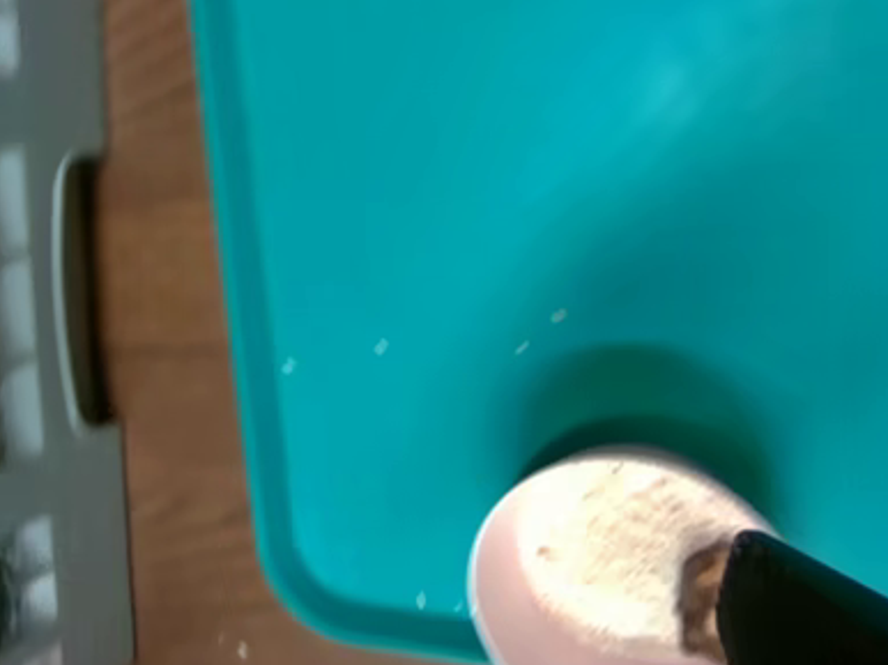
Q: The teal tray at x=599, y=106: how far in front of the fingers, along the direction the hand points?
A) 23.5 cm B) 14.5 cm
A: A
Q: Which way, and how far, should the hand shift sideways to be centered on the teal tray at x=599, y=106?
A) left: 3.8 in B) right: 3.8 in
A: B
